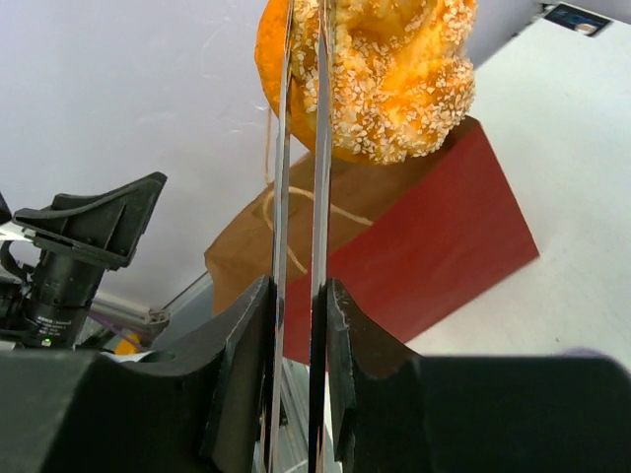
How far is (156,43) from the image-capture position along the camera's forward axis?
21.67 inches

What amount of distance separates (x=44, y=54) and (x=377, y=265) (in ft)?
1.741

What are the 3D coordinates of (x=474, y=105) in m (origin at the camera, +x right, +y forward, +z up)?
(0.275, 0.664, 0.236)

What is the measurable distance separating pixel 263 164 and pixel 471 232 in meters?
0.448

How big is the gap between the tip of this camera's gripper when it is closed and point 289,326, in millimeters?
289

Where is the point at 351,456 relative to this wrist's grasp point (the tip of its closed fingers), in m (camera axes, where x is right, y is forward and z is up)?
(0.013, -0.074, -0.025)

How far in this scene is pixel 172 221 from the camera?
0.763 meters

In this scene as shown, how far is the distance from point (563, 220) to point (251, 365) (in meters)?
0.527

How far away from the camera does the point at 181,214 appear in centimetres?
76.0

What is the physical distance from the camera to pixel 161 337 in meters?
0.896

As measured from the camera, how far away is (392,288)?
43.0 centimetres

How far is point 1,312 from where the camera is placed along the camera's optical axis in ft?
1.197

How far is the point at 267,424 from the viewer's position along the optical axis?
0.126 metres

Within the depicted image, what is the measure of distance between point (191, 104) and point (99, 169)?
0.196 meters

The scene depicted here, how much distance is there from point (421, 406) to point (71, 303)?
1.458 feet

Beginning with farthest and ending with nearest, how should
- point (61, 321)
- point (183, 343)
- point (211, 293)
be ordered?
point (211, 293), point (61, 321), point (183, 343)

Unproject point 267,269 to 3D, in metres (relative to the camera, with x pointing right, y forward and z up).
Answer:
(-0.066, 0.534, -0.038)

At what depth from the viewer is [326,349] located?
12.8cm

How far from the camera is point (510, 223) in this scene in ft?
1.385

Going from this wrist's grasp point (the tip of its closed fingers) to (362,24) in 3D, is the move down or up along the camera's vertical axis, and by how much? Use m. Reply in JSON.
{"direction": "up", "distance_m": 0.100}

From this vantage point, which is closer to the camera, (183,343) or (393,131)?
(183,343)

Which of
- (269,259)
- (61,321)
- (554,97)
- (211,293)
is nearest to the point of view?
(61,321)

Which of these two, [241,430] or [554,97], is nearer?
[241,430]

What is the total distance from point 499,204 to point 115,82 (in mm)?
553

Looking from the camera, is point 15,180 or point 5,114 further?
point 15,180

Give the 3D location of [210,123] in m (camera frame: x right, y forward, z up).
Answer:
(-0.179, 0.653, 0.201)

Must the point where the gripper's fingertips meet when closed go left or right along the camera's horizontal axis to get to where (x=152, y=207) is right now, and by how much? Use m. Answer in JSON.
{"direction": "left", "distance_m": 0.153}
